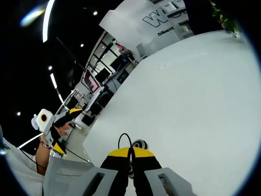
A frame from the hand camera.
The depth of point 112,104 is 60.5 cm.
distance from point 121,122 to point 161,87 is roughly 21.3 cm
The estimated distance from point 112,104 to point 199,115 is 54.4 cm.
